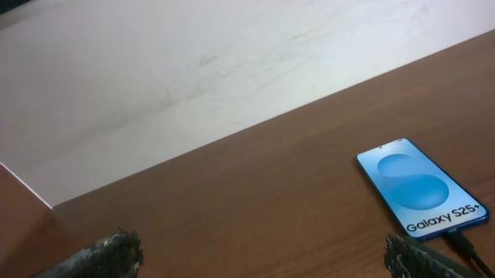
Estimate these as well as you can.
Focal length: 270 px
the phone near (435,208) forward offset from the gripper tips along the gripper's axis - 15.0 centimetres
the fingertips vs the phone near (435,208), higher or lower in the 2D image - lower
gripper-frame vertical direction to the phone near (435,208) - down
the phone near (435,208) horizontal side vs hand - right
